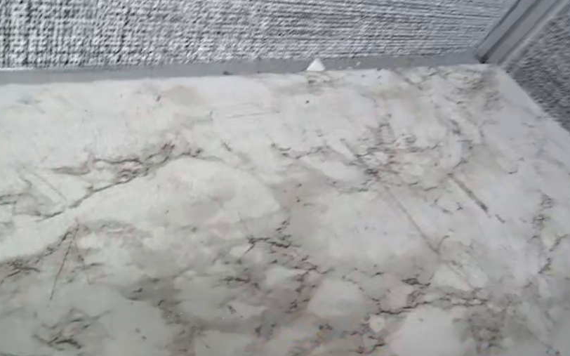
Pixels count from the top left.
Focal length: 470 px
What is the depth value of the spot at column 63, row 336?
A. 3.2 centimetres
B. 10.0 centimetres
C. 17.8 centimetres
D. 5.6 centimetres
C. 17.8 centimetres
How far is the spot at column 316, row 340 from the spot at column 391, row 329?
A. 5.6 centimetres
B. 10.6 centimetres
A. 5.6 centimetres
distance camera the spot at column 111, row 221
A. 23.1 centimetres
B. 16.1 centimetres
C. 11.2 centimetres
A. 23.1 centimetres
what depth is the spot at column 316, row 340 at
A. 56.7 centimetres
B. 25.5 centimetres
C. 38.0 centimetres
B. 25.5 centimetres
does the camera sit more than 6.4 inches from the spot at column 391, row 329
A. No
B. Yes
B. Yes
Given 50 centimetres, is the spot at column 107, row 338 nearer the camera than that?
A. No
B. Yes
B. Yes
